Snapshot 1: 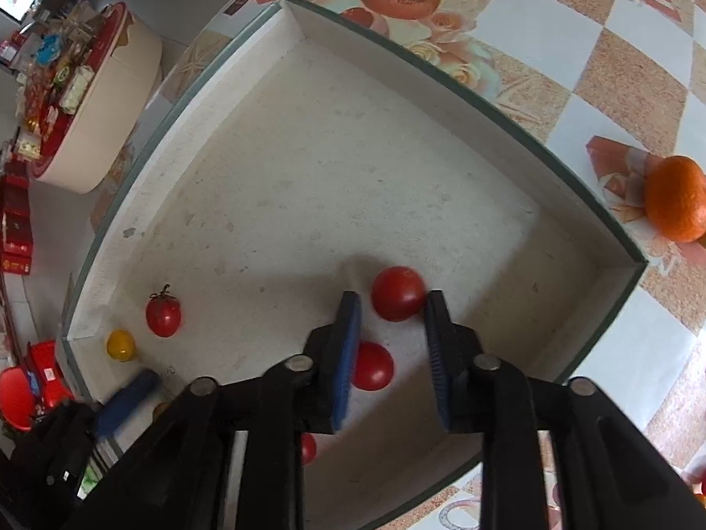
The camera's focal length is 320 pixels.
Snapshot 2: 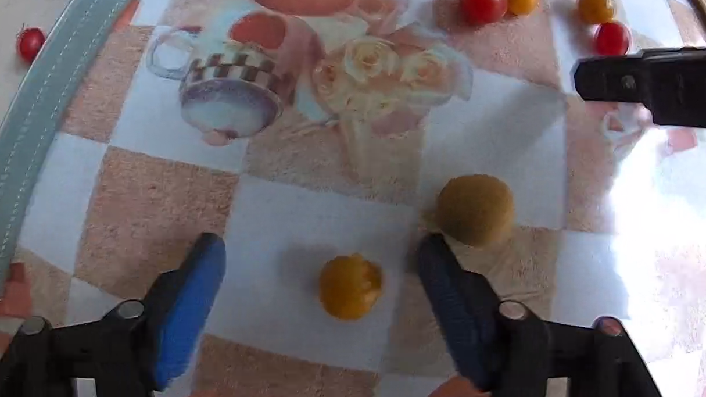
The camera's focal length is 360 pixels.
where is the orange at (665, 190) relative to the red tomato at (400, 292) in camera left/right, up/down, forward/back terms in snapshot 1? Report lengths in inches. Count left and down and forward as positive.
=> (-4.4, -1.5, -0.6)
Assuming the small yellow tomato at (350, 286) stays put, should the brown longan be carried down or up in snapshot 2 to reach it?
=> down
